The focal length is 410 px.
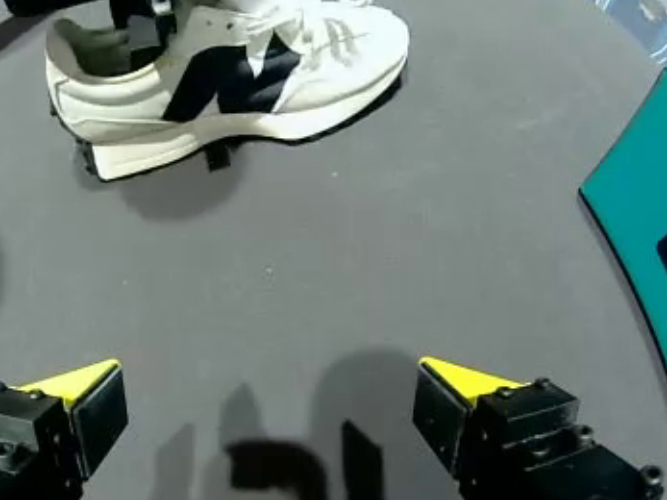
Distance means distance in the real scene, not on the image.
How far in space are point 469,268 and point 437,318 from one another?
4.4 centimetres

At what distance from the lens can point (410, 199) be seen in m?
0.289

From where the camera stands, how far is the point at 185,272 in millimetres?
255

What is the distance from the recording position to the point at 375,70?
0.291 metres

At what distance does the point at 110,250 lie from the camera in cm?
25.7

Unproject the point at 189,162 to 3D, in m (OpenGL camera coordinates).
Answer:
(-0.110, 0.067, -0.294)

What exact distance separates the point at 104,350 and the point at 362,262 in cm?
17.7

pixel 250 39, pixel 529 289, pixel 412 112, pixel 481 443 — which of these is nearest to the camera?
pixel 481 443

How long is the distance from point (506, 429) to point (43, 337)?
27.9cm

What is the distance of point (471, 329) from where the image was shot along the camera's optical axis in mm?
248

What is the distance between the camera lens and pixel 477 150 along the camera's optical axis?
0.313 metres

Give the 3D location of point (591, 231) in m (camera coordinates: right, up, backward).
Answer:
(0.213, 0.011, -0.286)

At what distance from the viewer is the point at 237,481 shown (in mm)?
200

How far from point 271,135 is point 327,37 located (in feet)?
0.281

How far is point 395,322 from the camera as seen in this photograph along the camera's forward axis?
0.249 metres

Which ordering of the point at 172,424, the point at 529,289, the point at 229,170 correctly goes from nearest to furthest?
1. the point at 172,424
2. the point at 529,289
3. the point at 229,170

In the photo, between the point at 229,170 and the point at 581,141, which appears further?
the point at 581,141

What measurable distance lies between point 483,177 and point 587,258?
107mm

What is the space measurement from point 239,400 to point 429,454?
0.382 feet

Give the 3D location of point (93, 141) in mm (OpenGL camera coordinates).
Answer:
(-176, 80, -256)

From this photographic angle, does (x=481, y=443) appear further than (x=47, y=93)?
No

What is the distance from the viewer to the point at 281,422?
0.218 meters

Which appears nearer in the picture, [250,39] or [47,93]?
[250,39]
